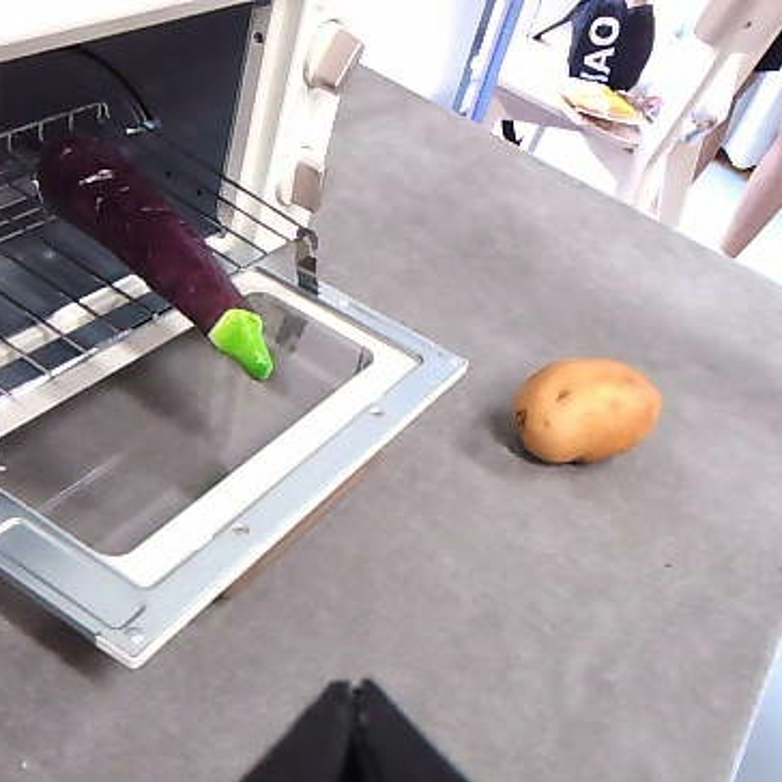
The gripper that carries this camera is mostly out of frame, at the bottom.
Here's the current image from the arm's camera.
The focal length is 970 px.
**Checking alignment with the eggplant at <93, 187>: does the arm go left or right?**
left

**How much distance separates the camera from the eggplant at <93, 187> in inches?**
about 18.5 inches

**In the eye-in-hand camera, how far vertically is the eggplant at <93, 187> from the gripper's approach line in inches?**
up: 2.1 inches

